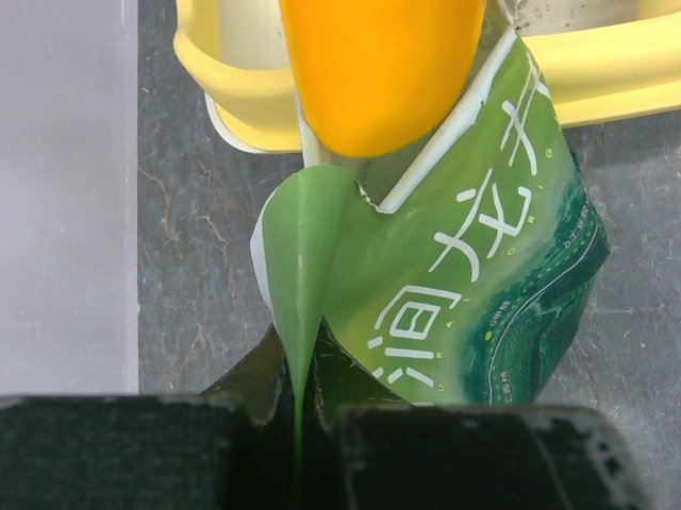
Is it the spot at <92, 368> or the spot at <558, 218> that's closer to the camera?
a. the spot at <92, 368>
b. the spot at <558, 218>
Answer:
b
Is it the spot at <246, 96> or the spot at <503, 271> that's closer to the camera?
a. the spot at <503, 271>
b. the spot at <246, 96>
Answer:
a
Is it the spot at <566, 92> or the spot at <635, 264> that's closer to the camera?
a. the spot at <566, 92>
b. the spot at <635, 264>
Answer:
a
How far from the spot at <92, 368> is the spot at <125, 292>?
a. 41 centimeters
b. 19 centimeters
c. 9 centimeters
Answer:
c
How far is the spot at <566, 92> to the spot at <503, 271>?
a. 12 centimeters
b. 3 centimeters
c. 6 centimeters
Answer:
a
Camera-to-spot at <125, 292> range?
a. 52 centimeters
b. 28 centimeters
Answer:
a
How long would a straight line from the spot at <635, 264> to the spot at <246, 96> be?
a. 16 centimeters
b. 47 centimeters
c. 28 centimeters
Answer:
c
